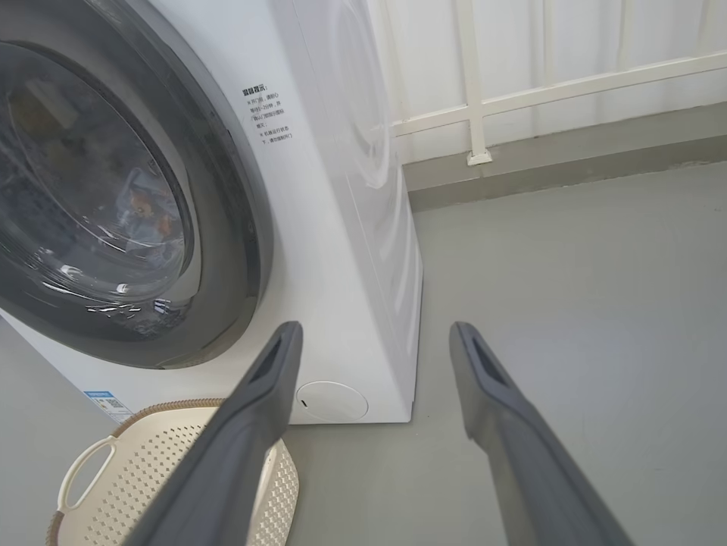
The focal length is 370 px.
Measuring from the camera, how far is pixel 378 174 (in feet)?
1.580

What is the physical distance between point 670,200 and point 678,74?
0.351 m

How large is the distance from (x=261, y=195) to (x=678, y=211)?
2.833 ft

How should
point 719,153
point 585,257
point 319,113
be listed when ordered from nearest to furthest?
point 319,113, point 585,257, point 719,153

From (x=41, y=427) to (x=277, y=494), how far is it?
64.4 cm

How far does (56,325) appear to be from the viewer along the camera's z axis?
454 mm

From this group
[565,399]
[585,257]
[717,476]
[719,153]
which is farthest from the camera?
[719,153]

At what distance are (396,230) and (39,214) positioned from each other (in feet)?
1.530

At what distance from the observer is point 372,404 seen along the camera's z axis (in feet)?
1.603

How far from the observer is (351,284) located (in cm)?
37.4

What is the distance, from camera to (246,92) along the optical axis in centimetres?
28.4

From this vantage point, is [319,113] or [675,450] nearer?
[319,113]

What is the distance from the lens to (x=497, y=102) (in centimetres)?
93.0

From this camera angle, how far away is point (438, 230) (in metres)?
0.945

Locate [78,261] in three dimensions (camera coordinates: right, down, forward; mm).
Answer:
(-363, -15, 464)

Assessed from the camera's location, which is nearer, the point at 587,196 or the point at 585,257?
the point at 585,257

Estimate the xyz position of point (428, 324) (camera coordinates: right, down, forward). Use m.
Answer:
(0.119, 0.096, 0.673)

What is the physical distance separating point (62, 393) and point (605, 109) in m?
1.523

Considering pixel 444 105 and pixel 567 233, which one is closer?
pixel 567 233

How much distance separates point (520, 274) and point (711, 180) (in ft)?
1.737

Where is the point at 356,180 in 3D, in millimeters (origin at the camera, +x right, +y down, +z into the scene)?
(-7, -96, 387)

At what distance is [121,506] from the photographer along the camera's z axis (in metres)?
0.491

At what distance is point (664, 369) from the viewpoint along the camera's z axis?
485 millimetres
